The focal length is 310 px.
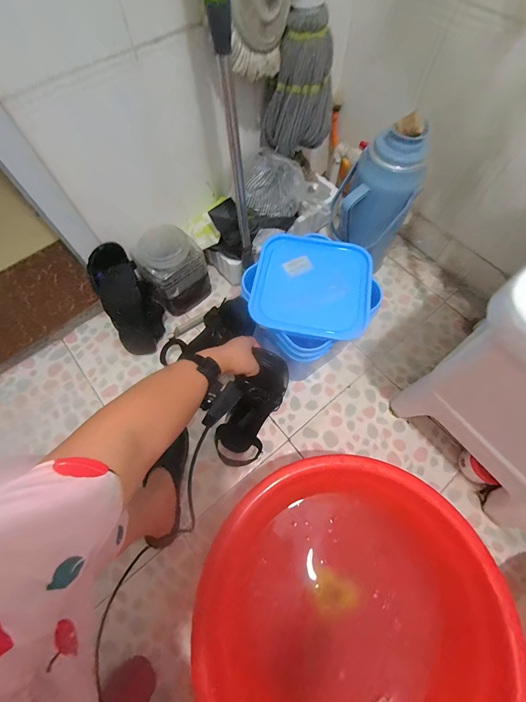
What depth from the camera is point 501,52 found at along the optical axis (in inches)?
22.80

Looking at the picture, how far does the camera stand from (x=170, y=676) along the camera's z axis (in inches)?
22.22

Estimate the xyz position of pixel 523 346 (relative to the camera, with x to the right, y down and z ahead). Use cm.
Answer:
(32.1, -0.5, 37.7)

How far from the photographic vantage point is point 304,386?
0.775 m

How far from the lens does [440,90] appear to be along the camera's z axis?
2.279ft

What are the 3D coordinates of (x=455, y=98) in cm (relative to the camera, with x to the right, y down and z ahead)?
(43.0, -56.4, 68.3)

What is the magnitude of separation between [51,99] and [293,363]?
674mm

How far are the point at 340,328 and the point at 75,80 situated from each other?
64.0cm

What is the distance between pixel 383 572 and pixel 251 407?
0.399 meters

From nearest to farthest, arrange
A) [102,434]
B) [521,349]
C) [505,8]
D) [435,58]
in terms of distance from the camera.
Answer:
[102,434]
[521,349]
[505,8]
[435,58]

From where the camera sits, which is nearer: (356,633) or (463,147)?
(356,633)

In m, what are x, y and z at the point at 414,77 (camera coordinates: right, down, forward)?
(0.356, -0.643, 0.718)

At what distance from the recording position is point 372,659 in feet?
1.744

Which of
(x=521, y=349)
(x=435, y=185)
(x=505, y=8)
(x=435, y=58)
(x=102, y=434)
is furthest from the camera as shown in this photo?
(x=435, y=185)

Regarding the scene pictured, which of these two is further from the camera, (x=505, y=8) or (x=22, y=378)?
(x=22, y=378)

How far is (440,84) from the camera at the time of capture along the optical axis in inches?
27.07

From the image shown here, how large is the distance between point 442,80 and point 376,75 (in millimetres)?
169

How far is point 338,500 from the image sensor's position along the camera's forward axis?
633mm

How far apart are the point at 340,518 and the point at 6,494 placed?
1.923 ft

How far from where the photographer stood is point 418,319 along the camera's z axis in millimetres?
874

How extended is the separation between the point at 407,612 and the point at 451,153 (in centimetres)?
97.7

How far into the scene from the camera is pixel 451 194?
0.775 meters
